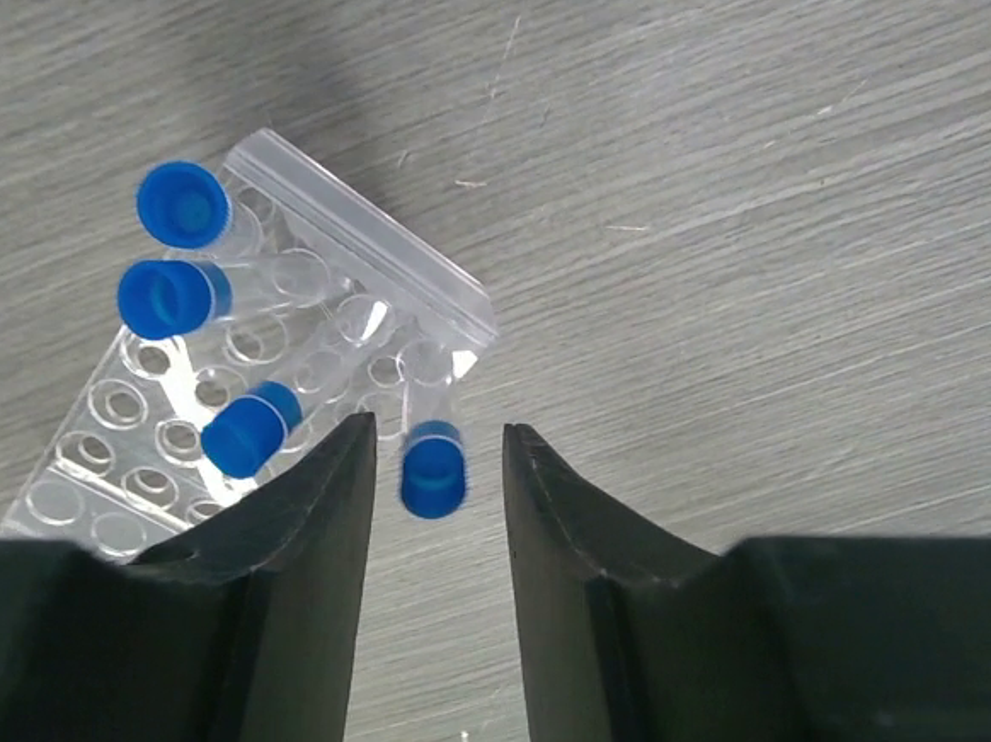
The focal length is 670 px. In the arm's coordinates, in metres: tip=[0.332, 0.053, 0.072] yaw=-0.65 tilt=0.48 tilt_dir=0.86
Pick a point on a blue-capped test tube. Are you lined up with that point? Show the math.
Blue-capped test tube: pixel (247, 433)
Where the gripper would land: (436, 440)
Error right in the image ~ -0.033 m
Error up in the image ~ 0.018 m
Image right, in the arm's axes = (cos(yaw), sin(yaw)) = (cos(-0.65), sin(-0.65)) = (0.796, -0.605)
Image up, in the arm's axes = (-sin(yaw), cos(yaw)) = (0.605, 0.796)
Move = error right * image right + error up * image up = -0.033 * (0.796, -0.605) + 0.018 * (0.605, 0.796) = (-0.015, 0.034) m
New position = tip + move = (0.332, 0.053) + (-0.015, 0.034) = (0.317, 0.087) m
Length of the move = sqrt((-0.015)**2 + 0.034**2) = 0.037 m
Lined up (within 0.02 m)? 0.037 >= 0.02, so no
